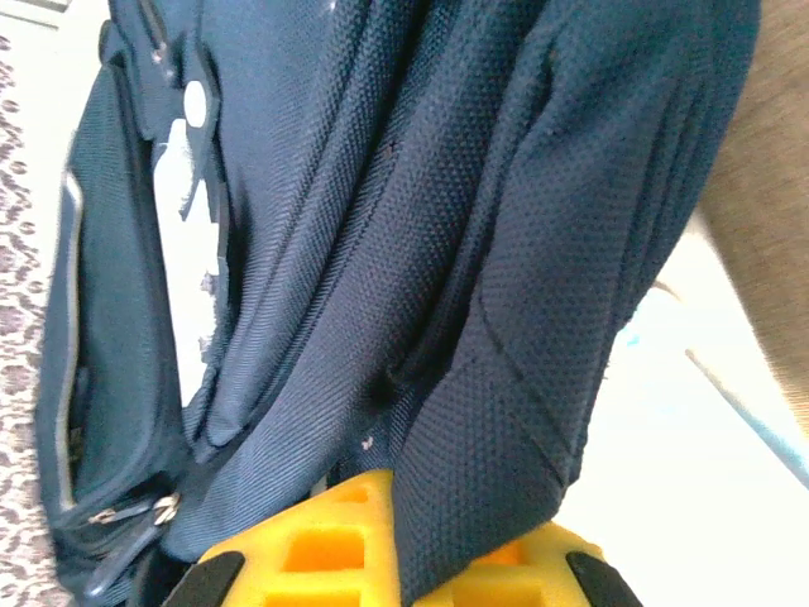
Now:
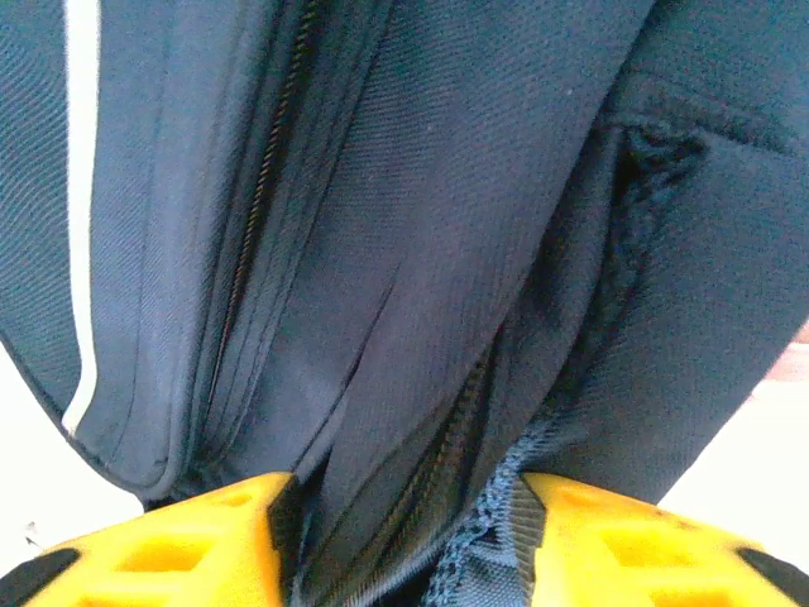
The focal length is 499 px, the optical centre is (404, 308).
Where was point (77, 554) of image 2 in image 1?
on the gripper
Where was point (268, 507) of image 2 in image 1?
on the gripper
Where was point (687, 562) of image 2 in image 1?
on the gripper
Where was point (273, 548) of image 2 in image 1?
on the gripper
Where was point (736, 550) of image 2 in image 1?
on the gripper
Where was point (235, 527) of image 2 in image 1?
on the gripper
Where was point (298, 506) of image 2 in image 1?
on the gripper
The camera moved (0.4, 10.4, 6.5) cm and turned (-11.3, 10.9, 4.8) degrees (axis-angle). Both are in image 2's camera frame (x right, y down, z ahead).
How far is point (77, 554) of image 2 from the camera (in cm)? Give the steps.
Same point in image 1: it moves with the camera, so can't triangulate
Depth ~ 6.2 cm
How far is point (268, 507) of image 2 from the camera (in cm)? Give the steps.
Same point in image 1: it moves with the camera, so can't triangulate
Depth ~ 7.5 cm
